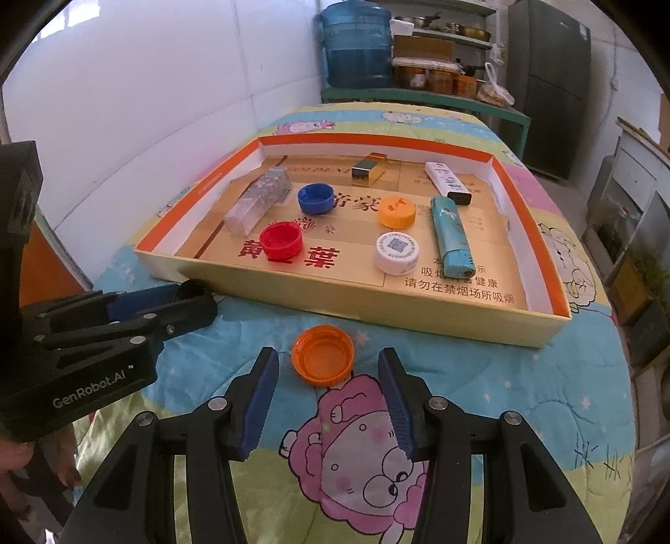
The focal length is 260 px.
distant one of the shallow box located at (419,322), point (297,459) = The shallow box located at (419,322)
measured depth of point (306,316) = 15 cm
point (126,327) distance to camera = 8 cm
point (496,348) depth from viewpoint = 12 cm
